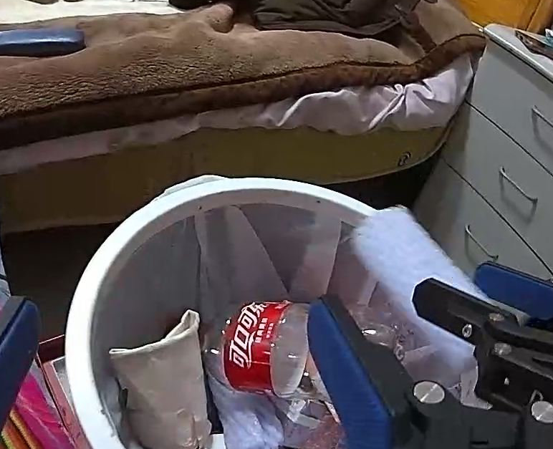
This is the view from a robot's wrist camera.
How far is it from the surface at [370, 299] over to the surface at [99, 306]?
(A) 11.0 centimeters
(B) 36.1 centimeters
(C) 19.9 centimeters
(C)
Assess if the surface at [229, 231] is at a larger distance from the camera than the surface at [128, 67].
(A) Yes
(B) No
(B)
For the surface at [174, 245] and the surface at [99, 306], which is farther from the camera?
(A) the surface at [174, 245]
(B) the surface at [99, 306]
(A)
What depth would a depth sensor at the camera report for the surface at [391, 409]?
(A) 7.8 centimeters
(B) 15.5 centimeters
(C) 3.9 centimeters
(A)
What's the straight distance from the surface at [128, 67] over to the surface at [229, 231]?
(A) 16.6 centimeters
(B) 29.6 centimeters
(B)
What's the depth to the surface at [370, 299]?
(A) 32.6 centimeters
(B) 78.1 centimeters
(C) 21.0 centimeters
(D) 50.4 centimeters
(A)
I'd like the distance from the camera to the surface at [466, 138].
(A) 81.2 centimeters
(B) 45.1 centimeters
(A)
